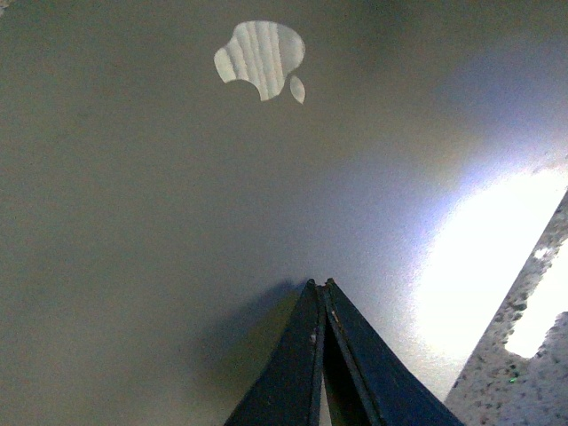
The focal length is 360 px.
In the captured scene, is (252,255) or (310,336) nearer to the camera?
(310,336)

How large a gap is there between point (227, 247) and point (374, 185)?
0.048m

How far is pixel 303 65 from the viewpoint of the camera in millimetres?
114

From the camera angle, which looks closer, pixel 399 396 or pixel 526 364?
pixel 399 396

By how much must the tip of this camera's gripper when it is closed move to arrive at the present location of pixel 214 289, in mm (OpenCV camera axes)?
(-29, 0, 2)

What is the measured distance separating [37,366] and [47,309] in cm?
1.6

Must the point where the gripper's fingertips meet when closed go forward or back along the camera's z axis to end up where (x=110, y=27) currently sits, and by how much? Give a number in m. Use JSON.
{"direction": "forward", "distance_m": 0.021}

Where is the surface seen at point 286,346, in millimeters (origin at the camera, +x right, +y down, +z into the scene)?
(1, 26, 71)

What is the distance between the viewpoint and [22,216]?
0.364ft

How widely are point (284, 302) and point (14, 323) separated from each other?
8.2 centimetres

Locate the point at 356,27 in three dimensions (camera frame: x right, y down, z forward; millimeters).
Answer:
(24, -62, 115)

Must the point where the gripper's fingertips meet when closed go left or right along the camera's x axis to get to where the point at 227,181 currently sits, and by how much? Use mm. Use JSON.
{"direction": "left", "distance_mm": 26}

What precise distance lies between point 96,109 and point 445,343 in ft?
0.431

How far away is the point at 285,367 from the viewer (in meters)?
0.066

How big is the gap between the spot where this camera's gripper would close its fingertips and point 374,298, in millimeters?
18

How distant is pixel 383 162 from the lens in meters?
0.107

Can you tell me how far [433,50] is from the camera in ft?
0.367

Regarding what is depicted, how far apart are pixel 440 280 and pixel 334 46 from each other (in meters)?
0.080

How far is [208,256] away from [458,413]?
0.090 meters

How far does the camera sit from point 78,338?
0.341 ft

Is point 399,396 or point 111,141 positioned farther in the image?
point 111,141

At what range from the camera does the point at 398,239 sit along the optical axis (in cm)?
10.4

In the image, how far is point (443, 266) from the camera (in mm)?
103

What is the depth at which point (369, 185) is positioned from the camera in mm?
106

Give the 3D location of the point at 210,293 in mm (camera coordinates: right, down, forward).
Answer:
(-21, 22, 104)
